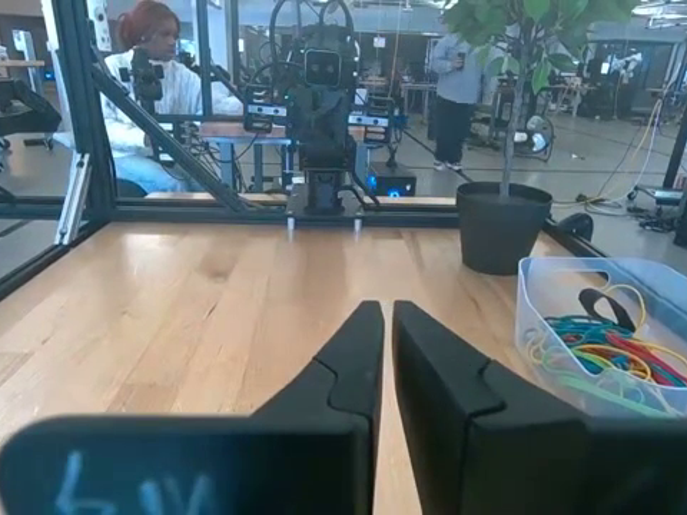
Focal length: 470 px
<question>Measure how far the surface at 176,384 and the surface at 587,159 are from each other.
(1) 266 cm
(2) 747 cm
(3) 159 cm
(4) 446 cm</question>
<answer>(4) 446 cm</answer>
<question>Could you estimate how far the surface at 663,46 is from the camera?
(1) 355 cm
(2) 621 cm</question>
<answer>(1) 355 cm</answer>
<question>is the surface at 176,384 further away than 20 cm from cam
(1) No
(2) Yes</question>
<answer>(2) Yes</answer>
